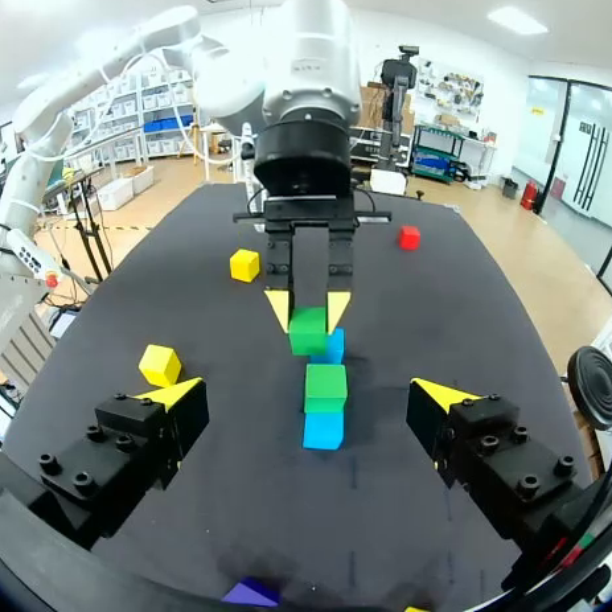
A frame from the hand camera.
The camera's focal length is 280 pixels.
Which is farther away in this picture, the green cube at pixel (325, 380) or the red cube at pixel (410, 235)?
The farther one is the red cube.
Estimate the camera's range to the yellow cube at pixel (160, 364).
224 mm from the camera.
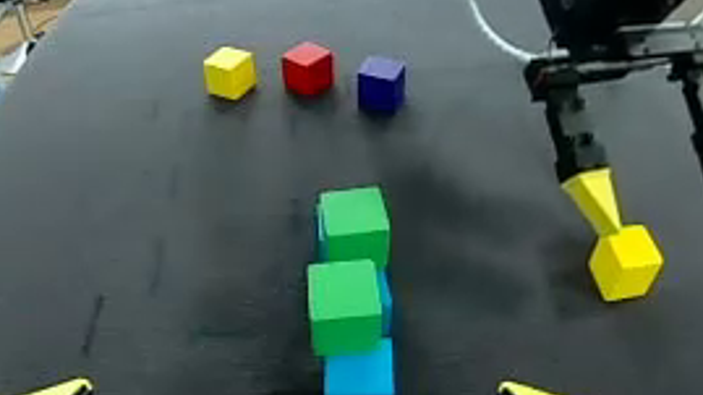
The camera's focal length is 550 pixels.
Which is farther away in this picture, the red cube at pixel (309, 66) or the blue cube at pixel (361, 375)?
The farther one is the red cube.
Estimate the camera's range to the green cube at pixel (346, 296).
232 mm from the camera.
